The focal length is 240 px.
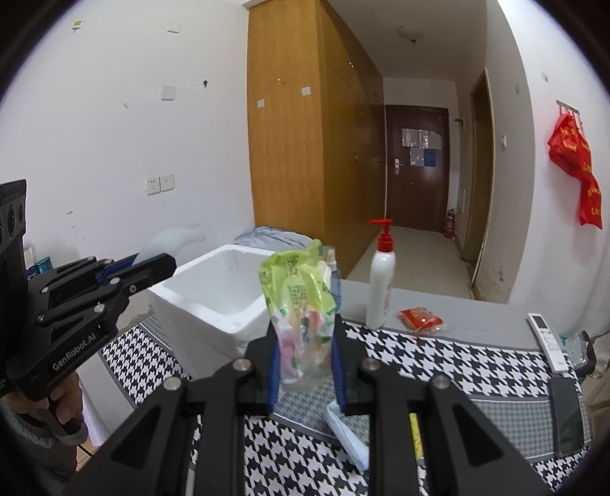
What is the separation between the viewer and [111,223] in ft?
2.680

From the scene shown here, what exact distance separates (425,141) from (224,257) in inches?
148.59

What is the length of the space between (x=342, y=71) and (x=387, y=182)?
237.5 centimetres

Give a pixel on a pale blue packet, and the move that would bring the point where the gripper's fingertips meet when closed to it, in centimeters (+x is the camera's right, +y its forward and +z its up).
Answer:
(347, 435), offset (4.3, 6.2, -14.7)

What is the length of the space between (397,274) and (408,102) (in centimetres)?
281.6

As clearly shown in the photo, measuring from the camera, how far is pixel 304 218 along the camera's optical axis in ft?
5.243

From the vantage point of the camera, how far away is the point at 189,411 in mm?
62

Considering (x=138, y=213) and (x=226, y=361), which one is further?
(x=138, y=213)

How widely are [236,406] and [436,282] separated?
2350 mm

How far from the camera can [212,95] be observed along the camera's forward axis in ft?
3.764

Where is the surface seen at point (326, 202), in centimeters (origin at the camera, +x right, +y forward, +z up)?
(14.3, 152.7, 37.9)

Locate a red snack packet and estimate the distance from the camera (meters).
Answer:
(419, 319), 0.393 meters

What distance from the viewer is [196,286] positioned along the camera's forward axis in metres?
0.327

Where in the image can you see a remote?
[547, 342]

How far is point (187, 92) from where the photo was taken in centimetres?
98.3

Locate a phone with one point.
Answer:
[568, 414]

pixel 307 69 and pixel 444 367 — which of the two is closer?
pixel 444 367

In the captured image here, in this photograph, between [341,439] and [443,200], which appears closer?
[341,439]

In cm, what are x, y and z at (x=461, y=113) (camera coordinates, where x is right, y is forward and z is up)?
(223.5, 228.6, 209.7)

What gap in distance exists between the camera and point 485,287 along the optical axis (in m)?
1.456

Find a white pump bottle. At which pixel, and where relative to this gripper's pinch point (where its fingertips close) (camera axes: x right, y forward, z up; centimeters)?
(381, 282), offset (12.6, 24.5, -0.2)

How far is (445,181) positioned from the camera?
305.5cm

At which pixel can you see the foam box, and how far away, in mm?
[214, 290], 362 mm
